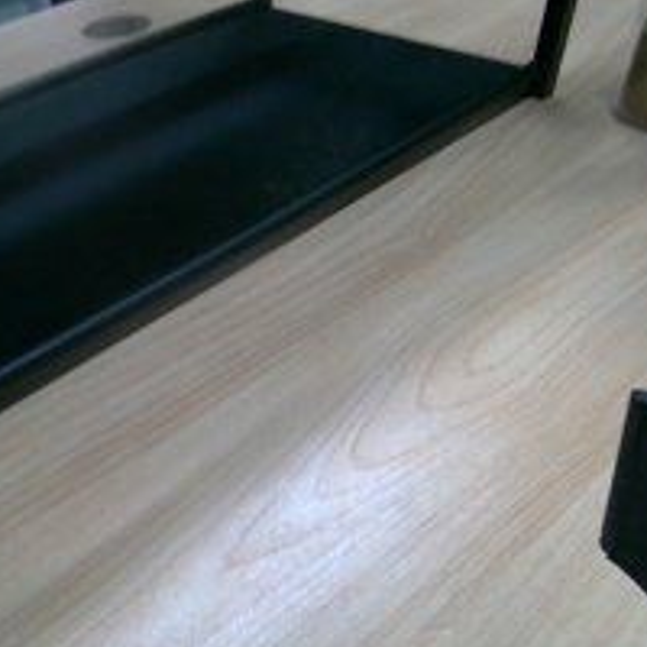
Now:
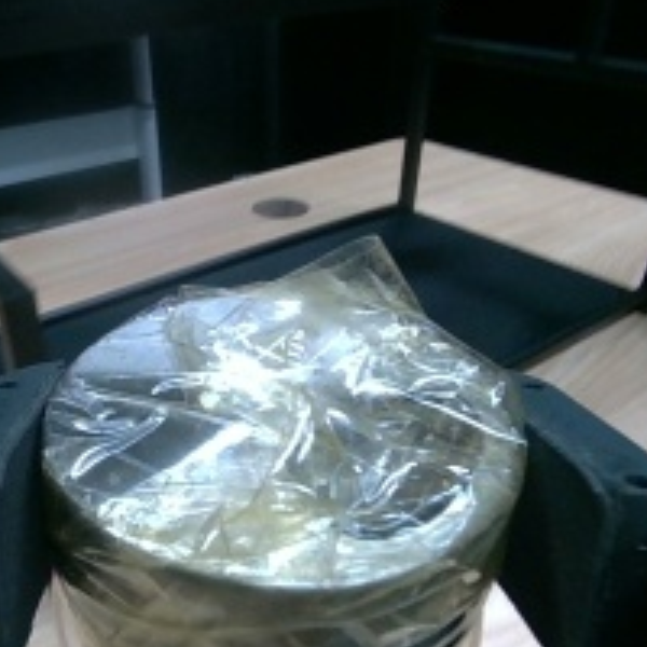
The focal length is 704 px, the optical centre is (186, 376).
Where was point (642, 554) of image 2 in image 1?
on the gripper
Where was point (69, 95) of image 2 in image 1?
out of view
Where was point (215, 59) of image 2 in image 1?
out of view
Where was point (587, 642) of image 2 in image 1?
on the gripper
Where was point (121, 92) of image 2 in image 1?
out of view
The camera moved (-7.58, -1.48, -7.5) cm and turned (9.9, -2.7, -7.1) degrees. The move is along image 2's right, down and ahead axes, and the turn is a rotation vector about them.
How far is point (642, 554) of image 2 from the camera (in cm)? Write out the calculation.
In image 1: it moves with the camera, so can't triangulate
Depth by eye ≈ 6.9 cm
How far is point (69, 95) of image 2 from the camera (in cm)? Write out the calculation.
In image 1: out of view, so can't triangulate
Depth by eye ≈ 181.5 cm
